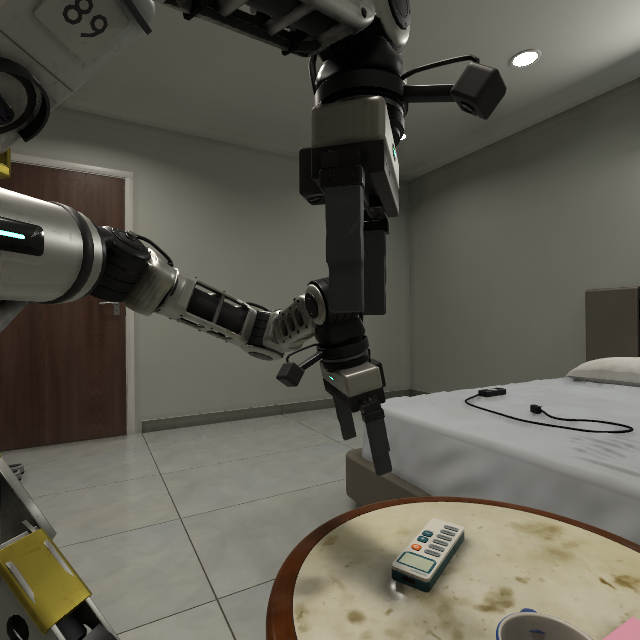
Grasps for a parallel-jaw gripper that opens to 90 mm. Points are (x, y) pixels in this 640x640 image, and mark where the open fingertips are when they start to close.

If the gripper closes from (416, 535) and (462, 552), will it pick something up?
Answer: Yes

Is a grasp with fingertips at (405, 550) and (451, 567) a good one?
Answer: Yes

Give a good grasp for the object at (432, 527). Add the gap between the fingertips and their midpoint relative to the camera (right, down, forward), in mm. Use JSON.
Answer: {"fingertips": [[403, 547], [455, 569]], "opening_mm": 84, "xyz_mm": [161, 354, 596]}

